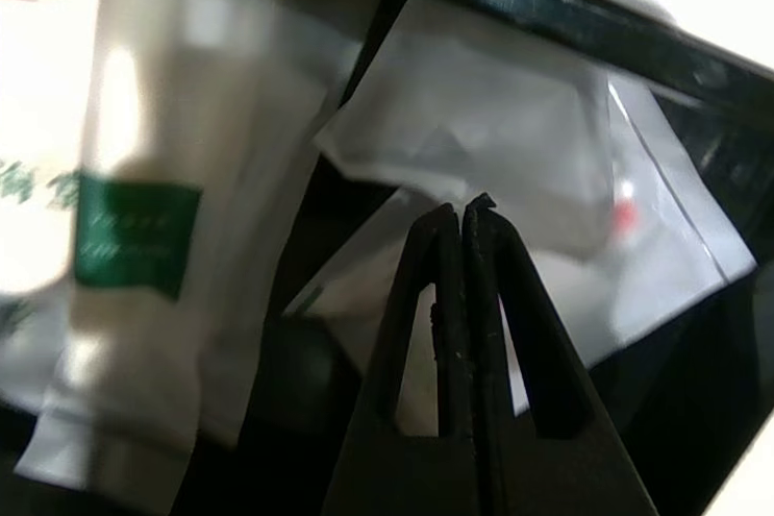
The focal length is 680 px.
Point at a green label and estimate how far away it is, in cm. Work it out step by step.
Location: (135, 236)
Edges: (76, 227), (190, 243)
Apparent size = √((190 - 76)² + (243 - 227)²) = 115 px
Real size ≈ 2.4 cm
Depth = focal length × real size / apparent size = 680 × 2.4 / 115 = 14.2 cm
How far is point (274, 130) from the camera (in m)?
0.15
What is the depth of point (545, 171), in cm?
14.9
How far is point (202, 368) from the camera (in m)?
0.17
